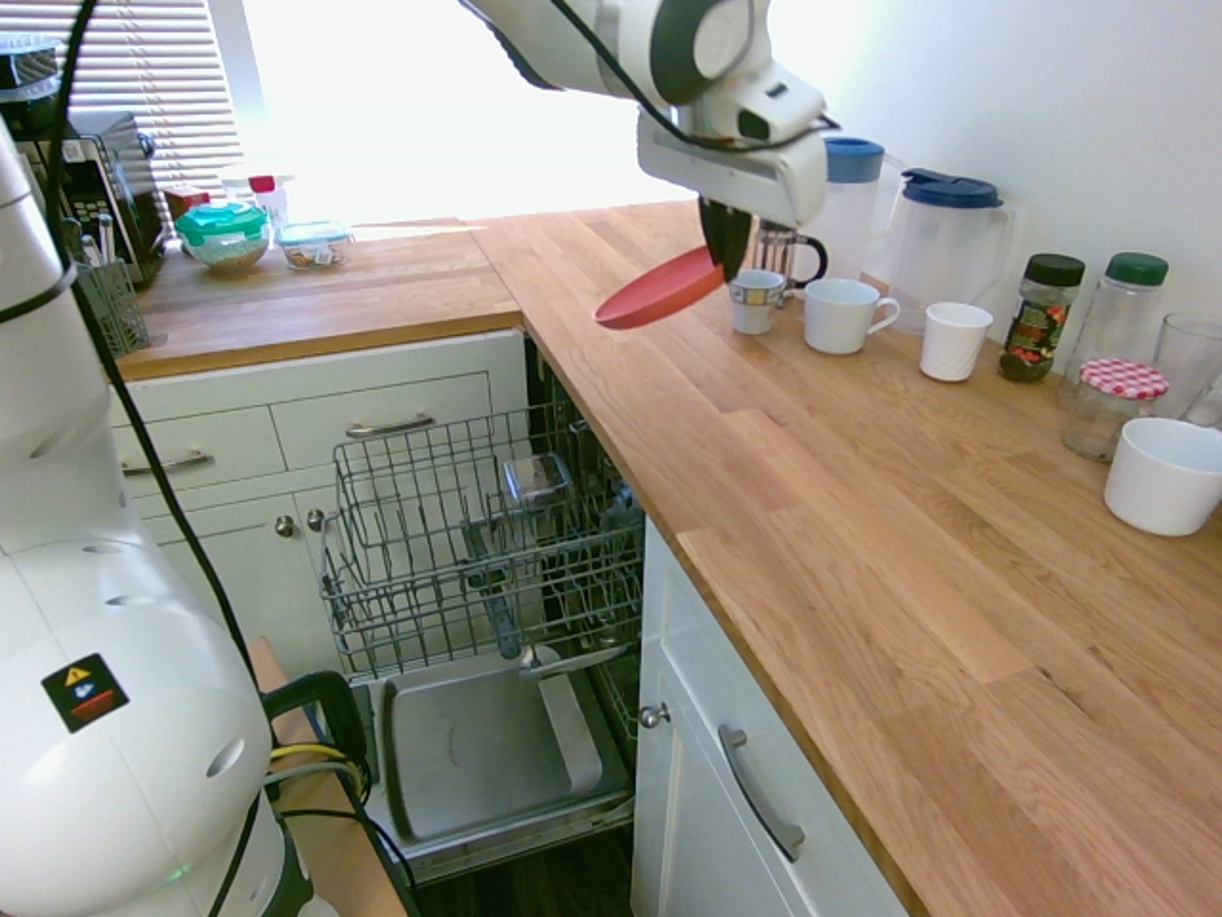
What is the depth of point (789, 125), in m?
0.594
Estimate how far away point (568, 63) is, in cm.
55.3
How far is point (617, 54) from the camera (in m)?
0.521
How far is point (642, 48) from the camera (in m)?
0.507
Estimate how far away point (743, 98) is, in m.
0.600
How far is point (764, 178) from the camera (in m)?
0.648
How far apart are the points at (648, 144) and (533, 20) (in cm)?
20.4
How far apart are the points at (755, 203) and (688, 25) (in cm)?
20.2
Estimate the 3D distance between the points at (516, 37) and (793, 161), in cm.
23.9
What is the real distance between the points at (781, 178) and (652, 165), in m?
0.156
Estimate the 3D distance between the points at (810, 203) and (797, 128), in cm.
6.6
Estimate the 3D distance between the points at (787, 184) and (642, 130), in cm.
17.0
